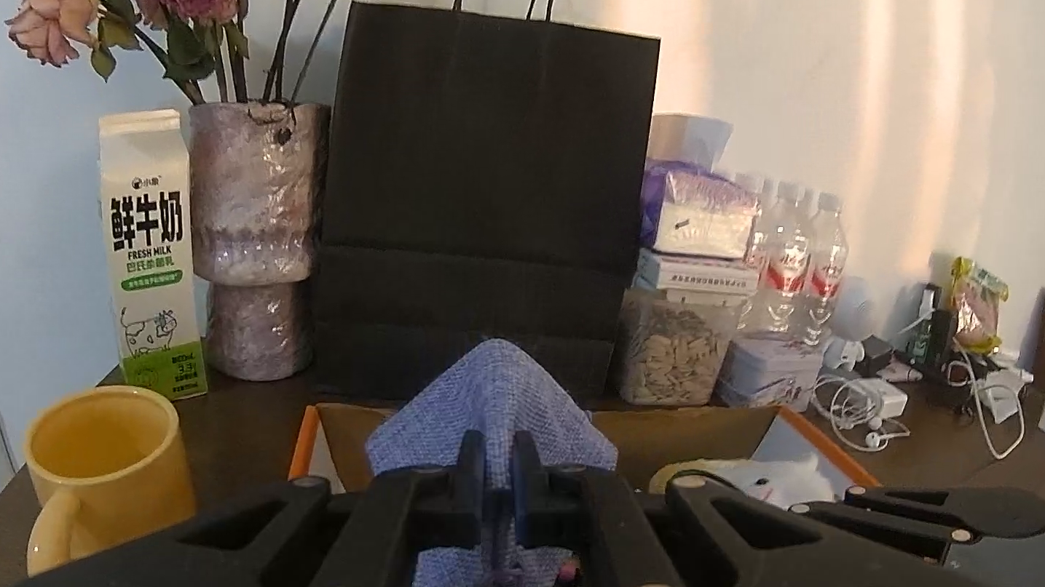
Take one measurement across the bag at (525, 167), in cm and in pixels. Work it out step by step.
Physical size ≈ 25.0 cm
Endpoints: (329, 146), (640, 180)
Size in pixels = √((640 - 329)² + (180 - 146)²) = 313 px
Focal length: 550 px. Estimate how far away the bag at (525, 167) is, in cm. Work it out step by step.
Distance = focal length · physical size / size in pixels = 550 · 25.0 / 313 = 43.9 cm
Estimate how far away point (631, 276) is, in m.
0.45
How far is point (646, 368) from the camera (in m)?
0.49
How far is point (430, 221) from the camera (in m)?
0.43
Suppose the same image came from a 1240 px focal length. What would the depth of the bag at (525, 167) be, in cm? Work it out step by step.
Distance = focal length · physical size / size in pixels = 1240 · 25.0 / 313 = 99.0 cm
